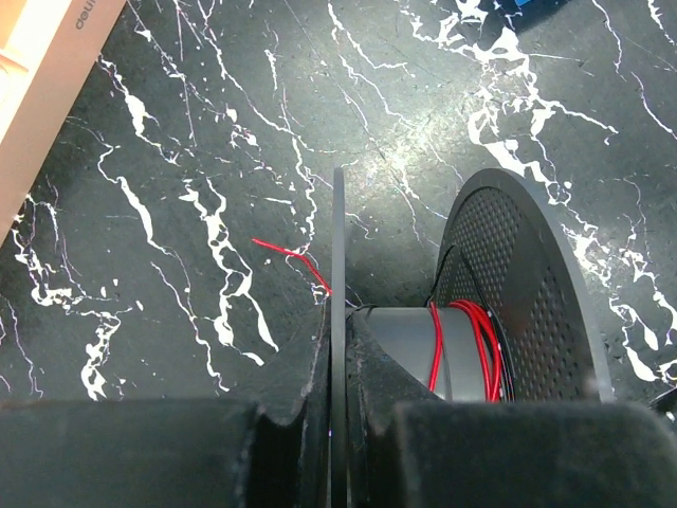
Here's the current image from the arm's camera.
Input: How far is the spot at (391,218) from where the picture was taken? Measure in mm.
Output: roughly 300 mm
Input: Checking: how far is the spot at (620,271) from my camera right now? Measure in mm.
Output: roughly 284 mm
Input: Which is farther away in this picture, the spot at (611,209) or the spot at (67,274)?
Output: the spot at (67,274)
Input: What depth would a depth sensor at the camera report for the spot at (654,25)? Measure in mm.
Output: roughly 276 mm
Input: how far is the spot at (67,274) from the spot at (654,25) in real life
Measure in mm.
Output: roughly 422 mm
